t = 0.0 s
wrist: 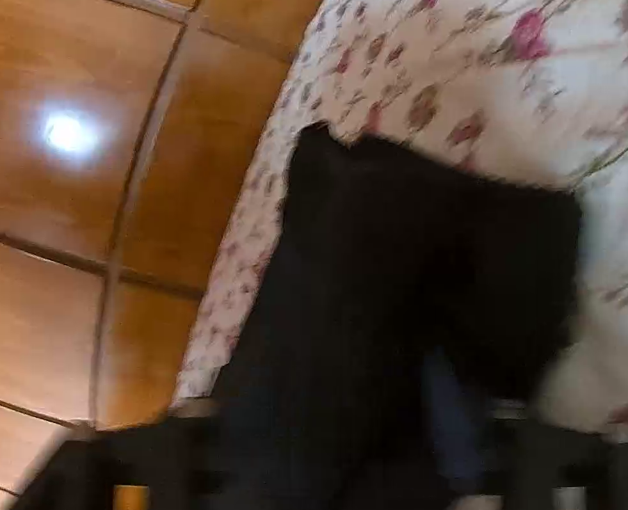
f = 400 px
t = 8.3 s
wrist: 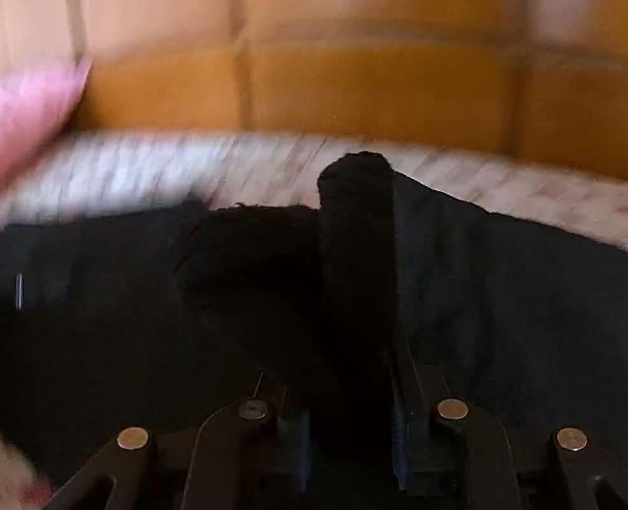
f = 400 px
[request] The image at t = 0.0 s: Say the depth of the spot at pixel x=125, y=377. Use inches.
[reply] It's 24.7 inches away.
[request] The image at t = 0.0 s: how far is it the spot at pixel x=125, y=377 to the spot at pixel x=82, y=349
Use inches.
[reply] Straight line: 3.7 inches.
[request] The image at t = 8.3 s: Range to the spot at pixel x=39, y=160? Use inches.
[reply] Roughly 23.5 inches.
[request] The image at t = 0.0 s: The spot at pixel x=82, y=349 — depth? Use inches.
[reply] 23.0 inches, roughly.
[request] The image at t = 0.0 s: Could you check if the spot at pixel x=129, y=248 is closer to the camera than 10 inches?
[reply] Nope
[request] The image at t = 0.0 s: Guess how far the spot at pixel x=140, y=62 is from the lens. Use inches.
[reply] That's 17.5 inches.
